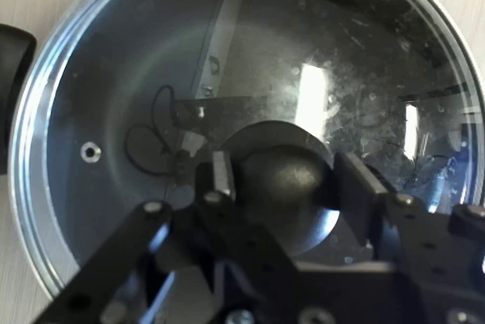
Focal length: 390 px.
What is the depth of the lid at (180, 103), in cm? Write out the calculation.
Real span: about 23.4 cm
Edge pixels: (13, 138), (465, 44)
Span in the image = sqrt((465 - 13)^2 + (138 - 44)^2) = 462 px
Depth = focal length * real span / span in the image = 390 * 23.4 / 462 = 19.8 cm
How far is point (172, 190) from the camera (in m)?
0.210
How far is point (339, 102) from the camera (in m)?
0.208
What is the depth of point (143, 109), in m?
0.207
